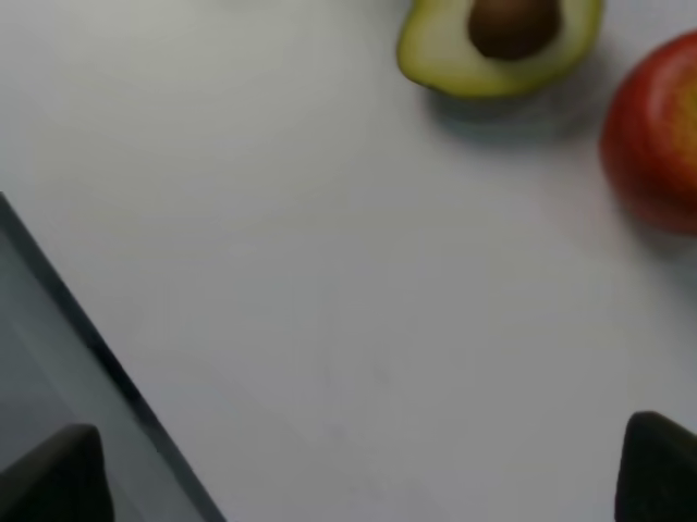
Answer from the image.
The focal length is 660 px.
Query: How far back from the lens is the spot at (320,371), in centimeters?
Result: 32.1
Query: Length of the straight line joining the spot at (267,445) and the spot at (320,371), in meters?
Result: 0.045
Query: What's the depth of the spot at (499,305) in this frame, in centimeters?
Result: 30.7
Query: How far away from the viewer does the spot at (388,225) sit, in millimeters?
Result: 318
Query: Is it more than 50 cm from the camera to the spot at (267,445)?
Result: no
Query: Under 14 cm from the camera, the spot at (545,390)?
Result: no
